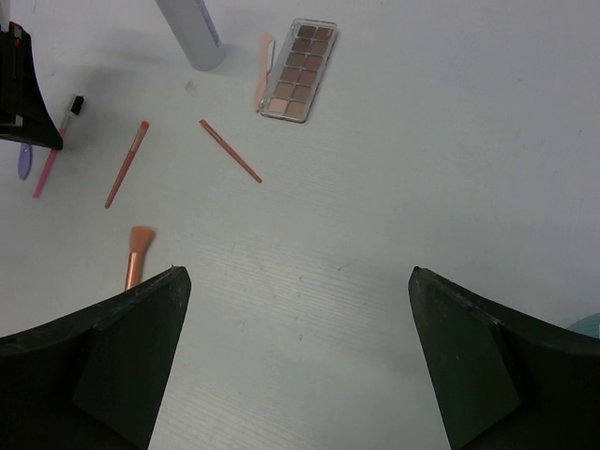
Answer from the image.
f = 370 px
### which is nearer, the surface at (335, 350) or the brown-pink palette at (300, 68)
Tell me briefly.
The surface at (335, 350) is nearer.

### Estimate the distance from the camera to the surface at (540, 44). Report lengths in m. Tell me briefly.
Maybe 0.377 m.

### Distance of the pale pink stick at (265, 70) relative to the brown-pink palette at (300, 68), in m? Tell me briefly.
roughly 0.040 m

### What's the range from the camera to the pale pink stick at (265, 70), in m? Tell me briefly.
It's 0.413 m away.

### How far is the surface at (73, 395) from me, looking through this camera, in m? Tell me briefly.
Looks like 0.075 m.

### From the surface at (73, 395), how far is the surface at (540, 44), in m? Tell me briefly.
Around 0.478 m.

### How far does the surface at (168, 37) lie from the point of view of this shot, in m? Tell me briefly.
Roughly 0.454 m from the viewpoint.

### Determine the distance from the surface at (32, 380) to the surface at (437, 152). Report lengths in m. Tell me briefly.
Around 0.355 m, point to point.

